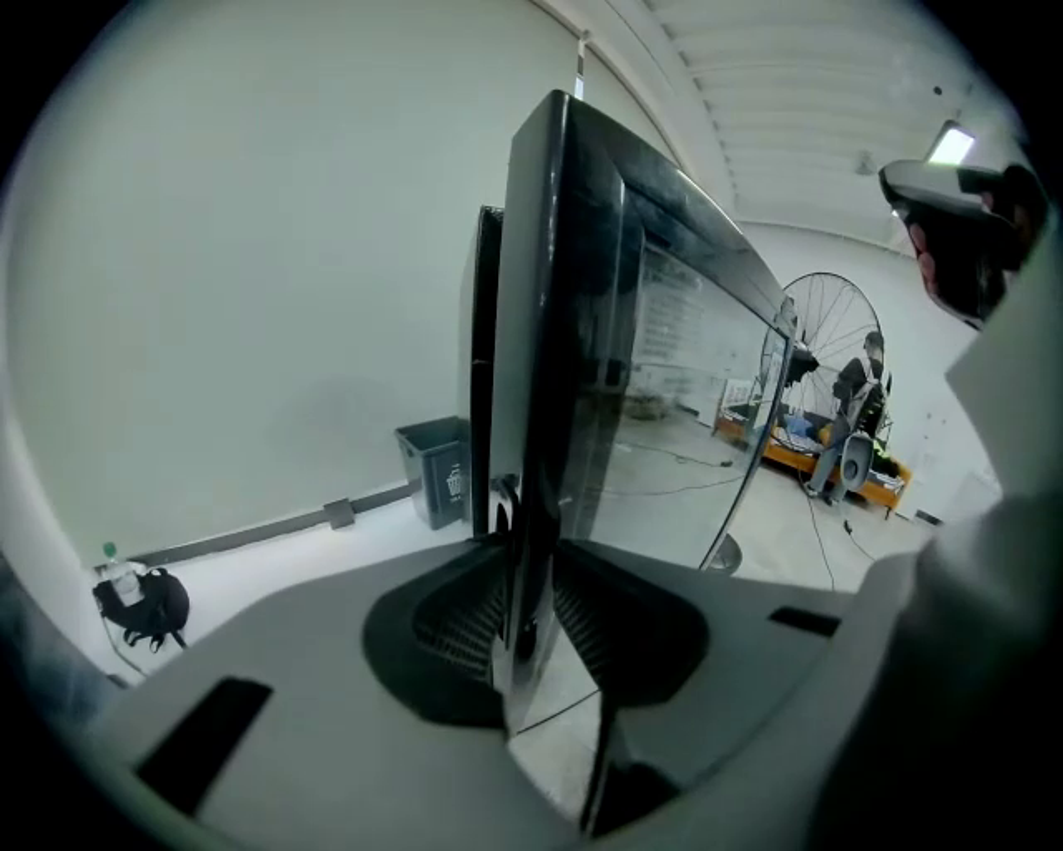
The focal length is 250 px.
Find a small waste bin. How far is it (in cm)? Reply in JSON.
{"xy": [434, 474], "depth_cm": 59.6}
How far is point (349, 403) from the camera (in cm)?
54.1
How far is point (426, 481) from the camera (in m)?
0.59
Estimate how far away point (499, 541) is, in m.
0.10
